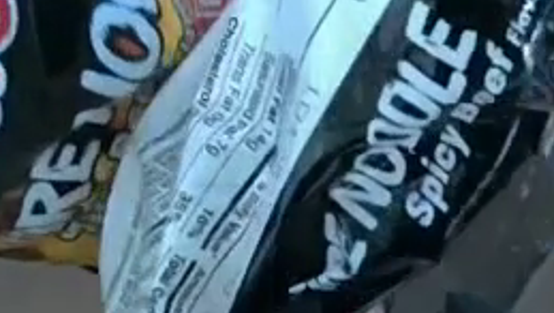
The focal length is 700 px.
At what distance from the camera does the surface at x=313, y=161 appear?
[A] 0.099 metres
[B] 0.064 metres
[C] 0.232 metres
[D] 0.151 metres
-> A
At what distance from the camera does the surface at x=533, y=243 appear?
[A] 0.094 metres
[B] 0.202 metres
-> B
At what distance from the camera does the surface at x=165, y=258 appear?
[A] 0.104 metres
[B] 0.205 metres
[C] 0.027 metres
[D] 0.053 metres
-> A
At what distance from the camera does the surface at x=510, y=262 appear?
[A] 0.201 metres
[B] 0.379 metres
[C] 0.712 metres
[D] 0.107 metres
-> A
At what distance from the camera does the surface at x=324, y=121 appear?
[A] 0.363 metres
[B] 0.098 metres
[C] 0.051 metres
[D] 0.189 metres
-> B
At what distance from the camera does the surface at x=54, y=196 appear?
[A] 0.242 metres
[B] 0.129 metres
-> B
